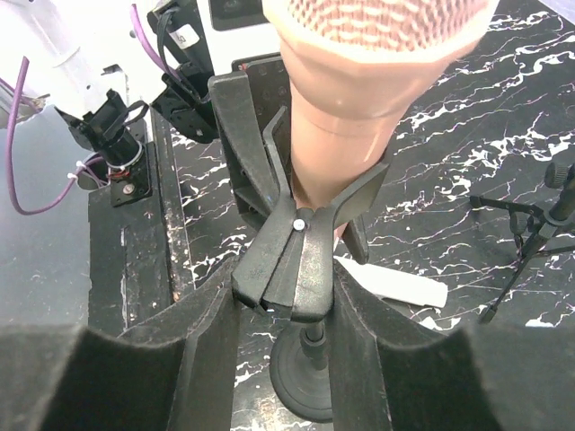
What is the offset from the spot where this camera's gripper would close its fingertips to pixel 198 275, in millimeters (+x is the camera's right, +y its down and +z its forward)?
(-121, 57, 330)

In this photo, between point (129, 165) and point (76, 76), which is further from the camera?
point (129, 165)

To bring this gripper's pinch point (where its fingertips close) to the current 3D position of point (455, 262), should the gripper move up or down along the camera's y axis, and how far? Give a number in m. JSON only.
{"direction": "down", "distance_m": 0.032}

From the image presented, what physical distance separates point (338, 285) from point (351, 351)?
0.03m

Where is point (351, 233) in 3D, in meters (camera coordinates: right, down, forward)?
(0.037, 0.008, 0.202)

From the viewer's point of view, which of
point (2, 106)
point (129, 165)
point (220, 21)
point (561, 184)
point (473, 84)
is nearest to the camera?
point (220, 21)

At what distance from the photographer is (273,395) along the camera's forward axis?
0.38m

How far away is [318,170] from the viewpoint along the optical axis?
0.433 ft

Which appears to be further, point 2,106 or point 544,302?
point 2,106

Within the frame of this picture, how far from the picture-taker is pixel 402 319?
0.09 m

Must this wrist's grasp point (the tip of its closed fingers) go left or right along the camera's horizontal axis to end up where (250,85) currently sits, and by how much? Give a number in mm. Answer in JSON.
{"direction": "left", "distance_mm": 20}

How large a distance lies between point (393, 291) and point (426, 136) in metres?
0.26

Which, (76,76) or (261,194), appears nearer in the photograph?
(261,194)

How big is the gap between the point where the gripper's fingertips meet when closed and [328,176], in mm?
42

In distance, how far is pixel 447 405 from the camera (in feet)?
0.14

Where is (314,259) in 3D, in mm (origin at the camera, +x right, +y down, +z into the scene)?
(9, 13, 119)

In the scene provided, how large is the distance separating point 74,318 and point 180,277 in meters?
0.16

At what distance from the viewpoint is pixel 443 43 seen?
3.07 inches

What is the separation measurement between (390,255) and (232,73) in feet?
1.05

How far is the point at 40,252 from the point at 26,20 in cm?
34.8

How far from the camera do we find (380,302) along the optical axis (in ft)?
0.32

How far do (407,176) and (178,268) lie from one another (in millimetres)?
347

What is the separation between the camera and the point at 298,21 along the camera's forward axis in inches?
3.18

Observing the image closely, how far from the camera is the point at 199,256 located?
493 mm

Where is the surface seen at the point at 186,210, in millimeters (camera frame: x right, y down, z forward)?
(-156, -13, 540)

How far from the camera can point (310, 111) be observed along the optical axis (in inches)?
4.23

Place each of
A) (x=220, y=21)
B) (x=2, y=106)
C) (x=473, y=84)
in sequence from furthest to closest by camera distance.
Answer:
(x=2, y=106) → (x=473, y=84) → (x=220, y=21)
